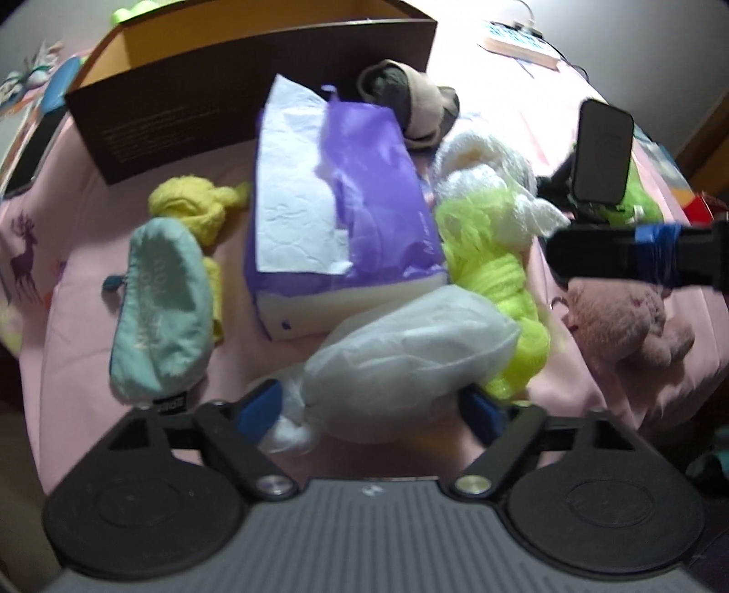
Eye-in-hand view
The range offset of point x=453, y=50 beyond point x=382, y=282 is 0.265 m.
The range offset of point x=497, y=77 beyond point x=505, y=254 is 0.199 m.
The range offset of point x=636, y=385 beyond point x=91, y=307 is 0.030 m.
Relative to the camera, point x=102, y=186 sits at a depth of 0.234 m.
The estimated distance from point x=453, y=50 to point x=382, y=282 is 0.491 m.
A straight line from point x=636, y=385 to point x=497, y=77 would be 0.442 m long.
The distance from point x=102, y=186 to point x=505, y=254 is 0.356 m.
